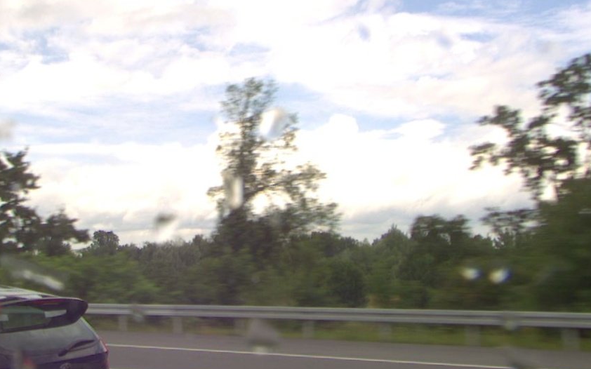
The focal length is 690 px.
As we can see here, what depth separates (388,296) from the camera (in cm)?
2335

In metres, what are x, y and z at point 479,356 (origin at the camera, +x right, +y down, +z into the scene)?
(3.56, 3.29, 14.20)

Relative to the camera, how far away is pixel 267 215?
38631 millimetres

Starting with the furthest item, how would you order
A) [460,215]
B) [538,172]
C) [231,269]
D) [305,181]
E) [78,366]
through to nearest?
[305,181] > [460,215] > [538,172] > [231,269] > [78,366]

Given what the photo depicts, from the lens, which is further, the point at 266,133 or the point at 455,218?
the point at 266,133

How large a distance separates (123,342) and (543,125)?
106 ft

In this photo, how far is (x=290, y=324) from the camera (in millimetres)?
21549

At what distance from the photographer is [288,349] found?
49.6 feet

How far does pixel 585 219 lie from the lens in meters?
18.6

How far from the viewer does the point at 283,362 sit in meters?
12.3

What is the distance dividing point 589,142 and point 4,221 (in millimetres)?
27277

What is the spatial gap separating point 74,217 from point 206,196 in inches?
368

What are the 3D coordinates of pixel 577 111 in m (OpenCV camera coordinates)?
(11.78, -2.81, 32.89)

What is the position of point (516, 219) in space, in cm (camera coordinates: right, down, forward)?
(968, 161, 3326)

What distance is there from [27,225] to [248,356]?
24.5 m

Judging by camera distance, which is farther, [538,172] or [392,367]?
[538,172]

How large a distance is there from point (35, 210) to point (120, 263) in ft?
30.6

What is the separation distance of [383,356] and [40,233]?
26.0 metres

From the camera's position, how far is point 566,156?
33149 millimetres

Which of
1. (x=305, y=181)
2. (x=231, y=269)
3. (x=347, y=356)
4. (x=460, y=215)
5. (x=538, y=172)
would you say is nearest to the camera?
(x=347, y=356)

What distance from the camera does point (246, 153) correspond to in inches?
1549

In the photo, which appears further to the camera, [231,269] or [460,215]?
[460,215]

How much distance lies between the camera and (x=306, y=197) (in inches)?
1597
